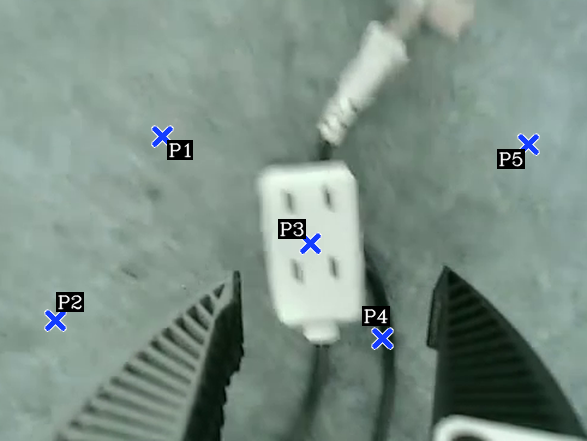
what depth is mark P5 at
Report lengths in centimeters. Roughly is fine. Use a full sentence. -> The camera is separated from mark P5 by 21 centimetres.
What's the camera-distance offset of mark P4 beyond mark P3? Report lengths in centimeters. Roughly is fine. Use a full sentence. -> The distance from the camera to mark P4 exceeds that to mark P3 by 5 centimetres.
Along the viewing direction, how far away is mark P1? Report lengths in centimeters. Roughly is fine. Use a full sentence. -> Mark P1 lies at roughly 19 centimetres from the camera.
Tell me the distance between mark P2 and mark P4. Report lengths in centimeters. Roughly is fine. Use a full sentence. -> The distance separating mark P2 and mark P4 is roughly 11 centimetres.
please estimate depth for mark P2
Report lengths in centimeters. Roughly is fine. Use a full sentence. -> The camera sees mark P2 at a depth of 18 centimetres.
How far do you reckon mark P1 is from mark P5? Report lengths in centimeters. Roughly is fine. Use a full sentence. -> The distance separating mark P1 and mark P5 is roughly 14 centimetres.
